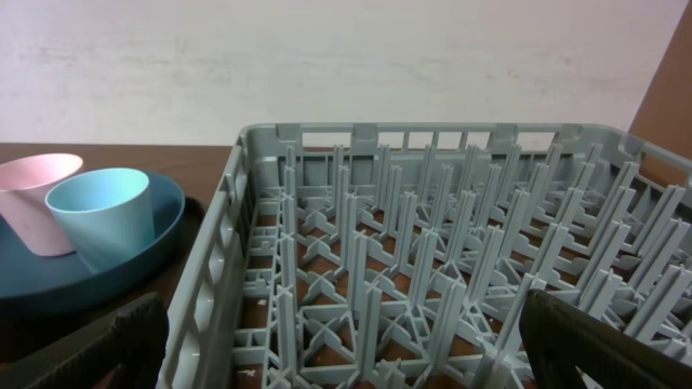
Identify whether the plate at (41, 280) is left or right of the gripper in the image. left
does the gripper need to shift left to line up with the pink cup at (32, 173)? yes
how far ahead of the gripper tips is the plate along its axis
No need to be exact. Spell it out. seven inches
